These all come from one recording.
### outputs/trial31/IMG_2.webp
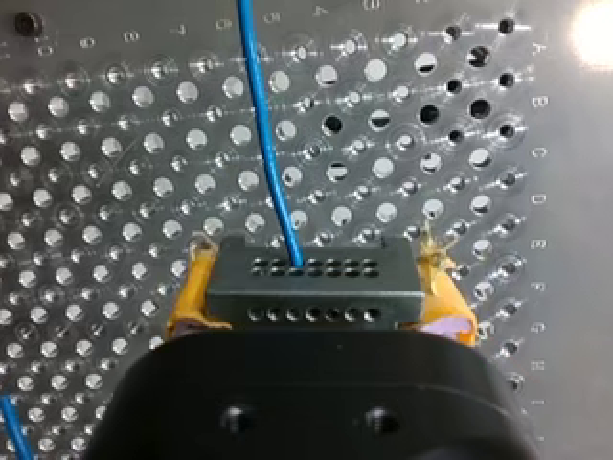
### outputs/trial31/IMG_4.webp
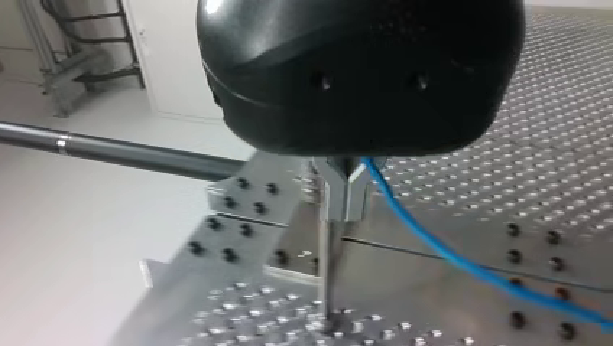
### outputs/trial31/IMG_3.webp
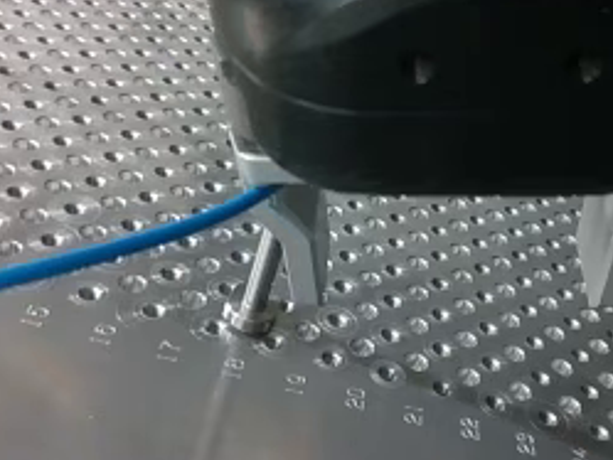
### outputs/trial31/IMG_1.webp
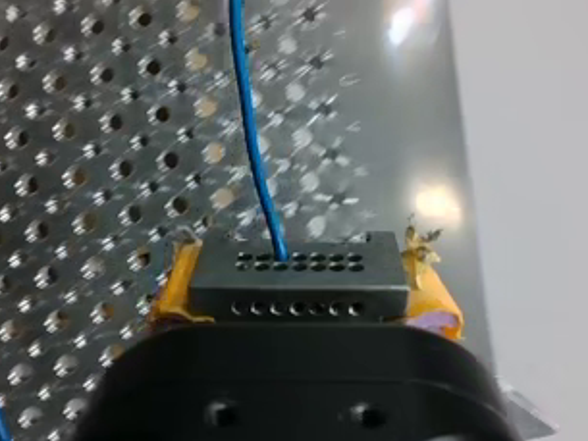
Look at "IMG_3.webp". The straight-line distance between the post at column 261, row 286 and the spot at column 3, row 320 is 7 centimetres.
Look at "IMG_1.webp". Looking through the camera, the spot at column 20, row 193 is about 25 centimetres away.
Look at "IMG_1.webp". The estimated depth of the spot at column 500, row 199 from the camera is 28 centimetres.
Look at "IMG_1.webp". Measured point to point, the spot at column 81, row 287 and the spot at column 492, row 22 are 22 centimetres apart.
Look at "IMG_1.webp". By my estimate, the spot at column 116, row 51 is 25 centimetres from the camera.
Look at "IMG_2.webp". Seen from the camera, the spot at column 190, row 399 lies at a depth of 7 centimetres.
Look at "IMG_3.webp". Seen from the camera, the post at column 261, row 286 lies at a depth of 25 centimetres.
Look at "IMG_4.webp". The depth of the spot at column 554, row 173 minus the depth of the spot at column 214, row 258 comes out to 8 centimetres.
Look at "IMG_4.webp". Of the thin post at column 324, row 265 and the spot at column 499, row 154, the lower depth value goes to the thin post at column 324, row 265.
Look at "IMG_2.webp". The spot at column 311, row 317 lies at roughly 11 centimetres from the camera.
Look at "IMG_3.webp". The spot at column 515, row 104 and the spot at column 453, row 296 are 22 centimetres apart.
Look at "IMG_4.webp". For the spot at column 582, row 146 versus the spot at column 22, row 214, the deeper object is the spot at column 22, row 214.
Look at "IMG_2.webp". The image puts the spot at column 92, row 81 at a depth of 25 centimetres.
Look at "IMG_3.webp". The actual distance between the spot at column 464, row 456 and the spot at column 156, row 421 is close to 9 centimetres.
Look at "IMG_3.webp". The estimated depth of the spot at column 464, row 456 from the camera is 23 centimetres.
